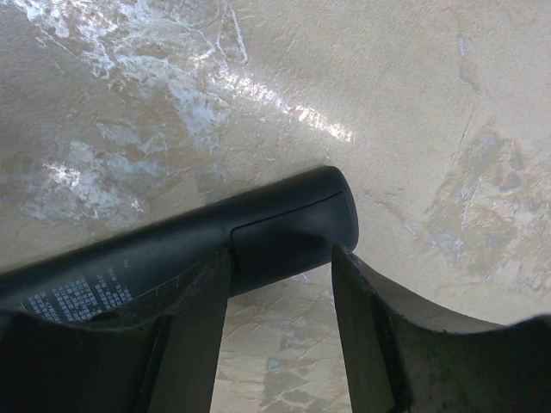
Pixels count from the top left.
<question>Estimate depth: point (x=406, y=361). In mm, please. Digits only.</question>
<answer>61</answer>
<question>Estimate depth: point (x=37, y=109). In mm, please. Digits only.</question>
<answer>134</answer>
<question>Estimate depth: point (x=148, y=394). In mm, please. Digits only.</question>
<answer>65</answer>
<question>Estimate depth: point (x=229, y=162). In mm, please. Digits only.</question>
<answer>159</answer>
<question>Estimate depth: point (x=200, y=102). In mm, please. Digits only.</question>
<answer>149</answer>
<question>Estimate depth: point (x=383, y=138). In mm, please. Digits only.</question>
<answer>175</answer>
